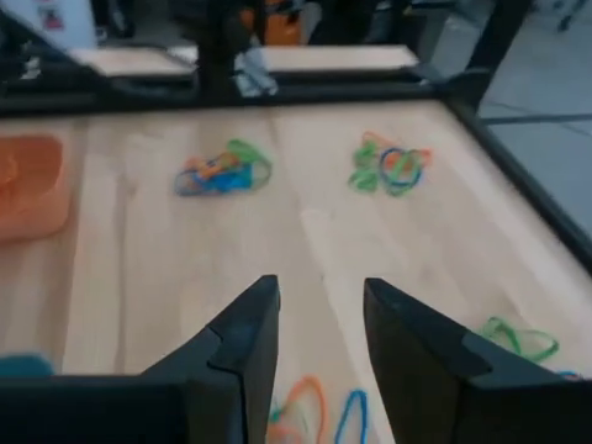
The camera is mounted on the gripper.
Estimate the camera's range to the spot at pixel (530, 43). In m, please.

3.340 meters

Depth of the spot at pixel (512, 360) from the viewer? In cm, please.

6.5 centimeters

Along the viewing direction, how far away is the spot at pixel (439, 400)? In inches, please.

2.6 inches

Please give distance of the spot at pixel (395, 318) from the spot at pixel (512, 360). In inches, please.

0.9 inches

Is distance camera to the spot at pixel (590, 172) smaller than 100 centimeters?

no

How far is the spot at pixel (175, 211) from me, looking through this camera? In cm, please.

43.5 centimeters

